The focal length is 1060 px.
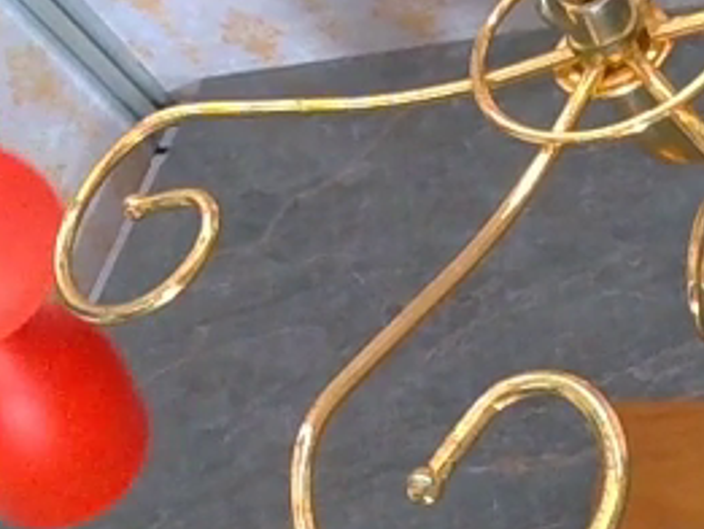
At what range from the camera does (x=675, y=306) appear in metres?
0.55

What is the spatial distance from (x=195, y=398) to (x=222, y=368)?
26mm

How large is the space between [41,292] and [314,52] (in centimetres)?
54.4

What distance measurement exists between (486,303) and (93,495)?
0.28m

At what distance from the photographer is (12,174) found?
33.4cm

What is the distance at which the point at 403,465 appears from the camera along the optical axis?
0.58m

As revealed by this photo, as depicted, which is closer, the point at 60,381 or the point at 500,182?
the point at 60,381

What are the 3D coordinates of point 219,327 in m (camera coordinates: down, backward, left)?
(0.044, -0.719, 0.090)

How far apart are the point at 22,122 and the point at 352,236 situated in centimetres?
31.6

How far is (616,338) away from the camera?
21.83 inches

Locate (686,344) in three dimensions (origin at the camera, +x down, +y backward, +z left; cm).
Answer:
(4.1, -53.1, -16.9)

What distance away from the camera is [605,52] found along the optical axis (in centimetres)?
21.2

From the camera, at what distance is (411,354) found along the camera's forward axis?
0.62 m

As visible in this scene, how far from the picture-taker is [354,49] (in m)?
0.81

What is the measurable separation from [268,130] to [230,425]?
9.93 inches

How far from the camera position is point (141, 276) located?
798 mm

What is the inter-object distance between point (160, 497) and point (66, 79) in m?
0.39

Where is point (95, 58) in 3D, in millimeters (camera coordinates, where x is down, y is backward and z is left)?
(-168, -887, 211)

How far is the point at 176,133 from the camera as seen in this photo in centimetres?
87.7

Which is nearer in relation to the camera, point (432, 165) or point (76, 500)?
point (76, 500)
